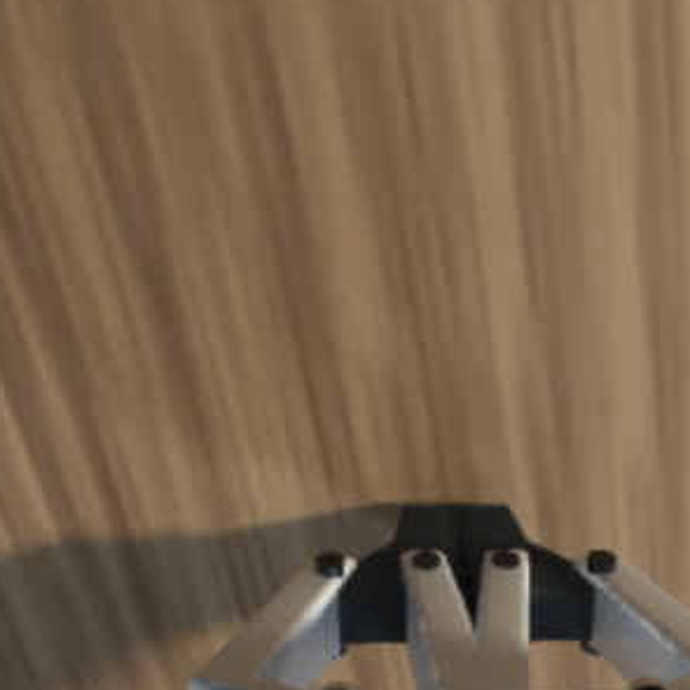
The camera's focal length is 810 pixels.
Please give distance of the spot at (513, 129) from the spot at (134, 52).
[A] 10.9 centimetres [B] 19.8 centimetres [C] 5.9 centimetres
[C]
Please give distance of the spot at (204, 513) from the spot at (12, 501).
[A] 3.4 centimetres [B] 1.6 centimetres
[A]
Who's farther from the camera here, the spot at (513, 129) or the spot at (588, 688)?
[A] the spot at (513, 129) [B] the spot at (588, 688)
[B]
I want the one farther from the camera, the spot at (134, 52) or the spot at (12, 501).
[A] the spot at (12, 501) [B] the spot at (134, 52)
[A]
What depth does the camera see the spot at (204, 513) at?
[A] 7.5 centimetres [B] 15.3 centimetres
[B]
